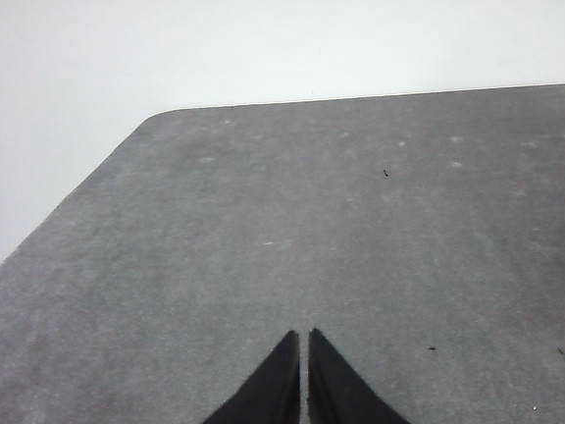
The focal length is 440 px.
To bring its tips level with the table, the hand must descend 0.12 m.
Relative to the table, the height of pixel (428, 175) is 0.00 m.
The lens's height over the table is 0.21 m.
